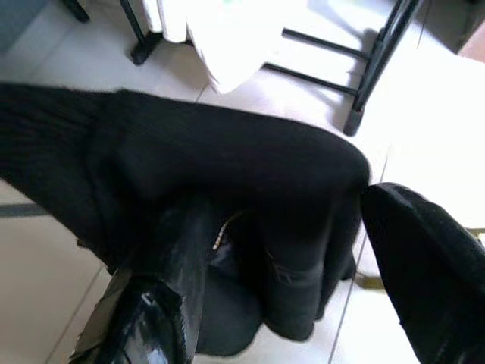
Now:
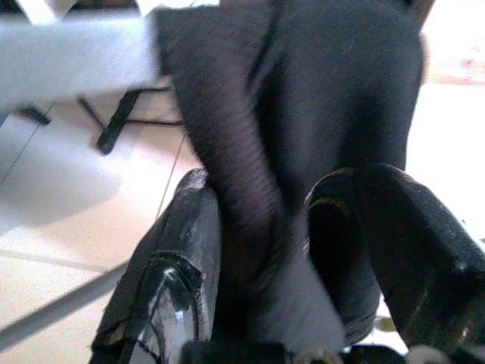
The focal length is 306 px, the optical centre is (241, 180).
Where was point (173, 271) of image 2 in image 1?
on the gripper
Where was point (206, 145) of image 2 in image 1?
moved
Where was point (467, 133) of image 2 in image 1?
out of view
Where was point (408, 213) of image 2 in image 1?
on the gripper
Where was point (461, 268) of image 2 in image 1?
on the gripper
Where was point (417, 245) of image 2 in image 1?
on the gripper
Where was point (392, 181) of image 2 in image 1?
on the gripper
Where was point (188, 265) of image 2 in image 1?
on the gripper
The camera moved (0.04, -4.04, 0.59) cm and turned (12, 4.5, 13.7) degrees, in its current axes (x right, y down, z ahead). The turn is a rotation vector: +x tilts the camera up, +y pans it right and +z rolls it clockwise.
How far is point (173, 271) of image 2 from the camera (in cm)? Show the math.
In image 1: it moves with the camera, so can't triangulate
Estimated depth ~ 5.8 cm
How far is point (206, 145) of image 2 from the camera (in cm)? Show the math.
In image 1: it moved, so can't triangulate
Estimated depth ~ 7.4 cm
